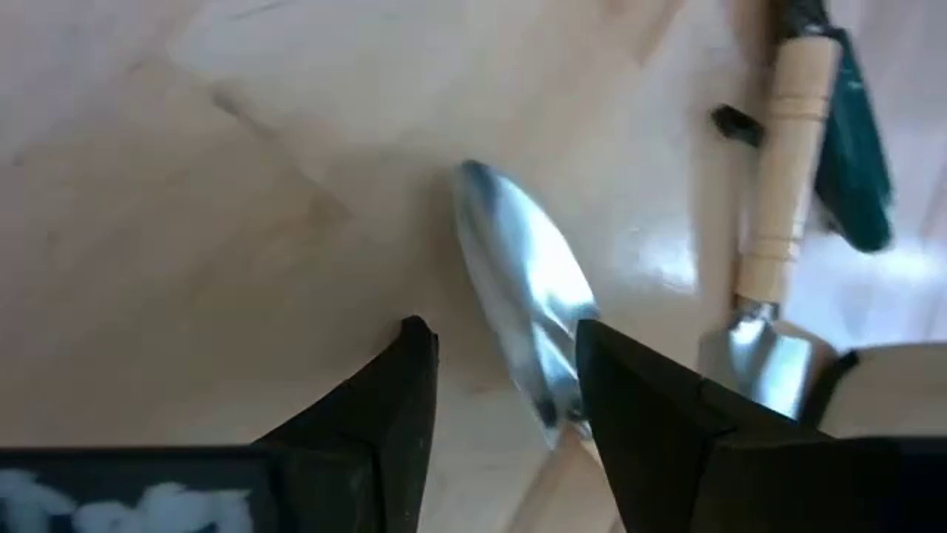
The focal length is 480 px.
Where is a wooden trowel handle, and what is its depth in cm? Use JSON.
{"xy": [807, 61], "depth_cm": 16.2}
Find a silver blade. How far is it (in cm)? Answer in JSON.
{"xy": [530, 286], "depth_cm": 11.2}
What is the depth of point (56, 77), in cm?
7.6
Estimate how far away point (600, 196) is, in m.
0.143
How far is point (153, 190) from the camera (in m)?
0.084
